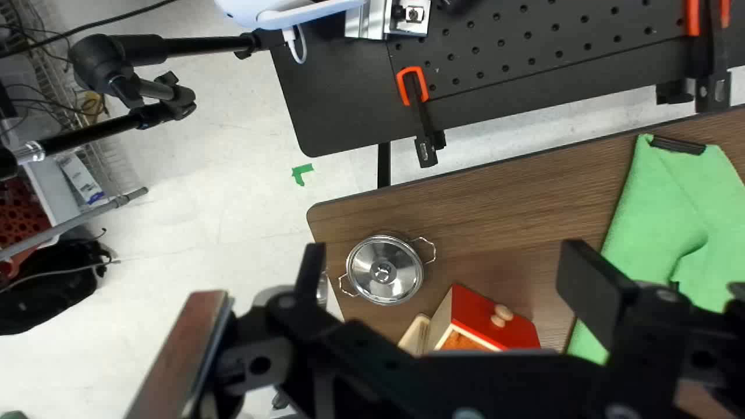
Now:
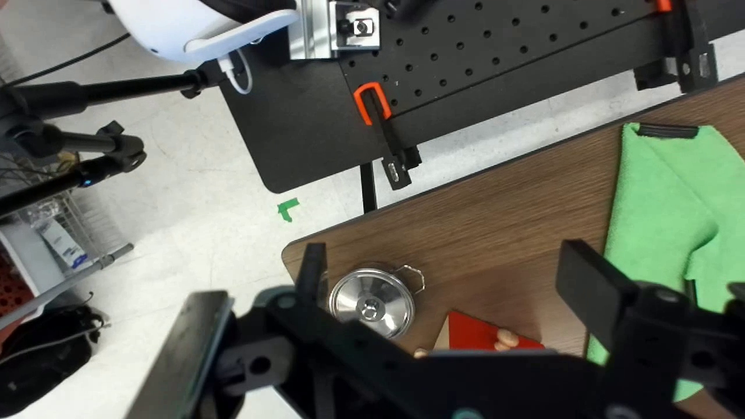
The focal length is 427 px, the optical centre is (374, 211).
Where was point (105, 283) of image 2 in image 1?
[117, 221]
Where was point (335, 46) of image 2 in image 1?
[387, 30]
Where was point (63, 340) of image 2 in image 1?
[73, 270]
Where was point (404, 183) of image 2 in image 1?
[431, 163]
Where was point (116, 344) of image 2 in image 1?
[121, 281]
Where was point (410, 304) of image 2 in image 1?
[420, 271]
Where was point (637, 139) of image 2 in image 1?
[649, 150]
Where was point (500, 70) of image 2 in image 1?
[534, 70]
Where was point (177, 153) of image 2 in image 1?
[200, 105]
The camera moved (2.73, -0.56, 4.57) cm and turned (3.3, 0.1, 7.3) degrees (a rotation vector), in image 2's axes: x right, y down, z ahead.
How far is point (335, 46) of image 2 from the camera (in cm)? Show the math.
Match in image 1: (387, 30)
Lens distortion: small
Without the rotation = (387, 30) rotated by (-3.3, -0.1, -7.3) degrees = (365, 58)
Disparity in x = 365 − 335 = 30 px
Pixels from centre = 365 − 374 = -9 px
Depth = (focal length × move right − pixels from centre × move ahead) ÷ disparity = (427 × 2.73 − (-9) × 4.57) ÷ 30 = (1165.71 − (-41.13)) ÷ 30 = 1206.84 ÷ 30 = 40.2 cm
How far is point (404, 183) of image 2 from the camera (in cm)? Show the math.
Match in image 1: (431, 163)
Lens distortion: small
Without the rotation = (431, 163) rotated by (-3.3, -0.1, -7.3) degrees = (425, 181)
Disparity in x = 425 − 404 = 21 px
Pixels from centre = 425 − 374 = 51 px
Depth = (focal length × move right − pixels from centre × move ahead) ÷ disparity = (427 × 2.73 − 51 × 4.57) ÷ 21 = (1165.71 − 233.07) ÷ 21 = 932.64 ÷ 21 = 44.4 cm
